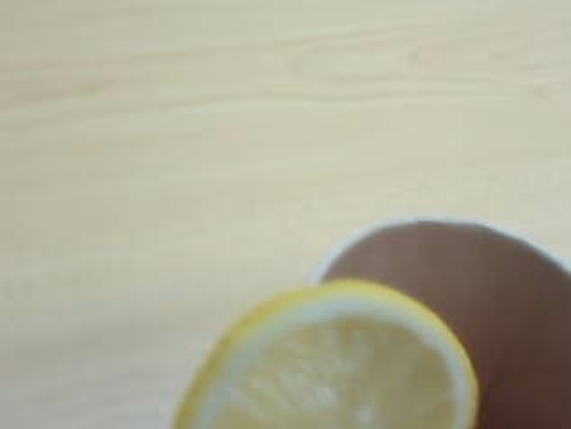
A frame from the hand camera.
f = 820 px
Is the spot at 278,404 more distant from the camera than 10 inches? Answer: no
Please tell me whether the spot at 72,114 or the spot at 440,406 is farther from the camera. Answer: spot at 72,114
In this picture, how far from the camera is the spot at 552,103 (inches)? Leave out the unit. Answer: 15.8
Which object, the spot at 110,29 or the spot at 379,307, has more distance to the camera? Answer: spot at 110,29
What's the z-distance of the thin pale yellow round slice at 326,411 from the camera (inches)? Leave out the unit. Answer: 5.4
From the thin pale yellow round slice at 326,411, how far is the spot at 278,404 (inches)? Leave out the unit. Answer: 0.3
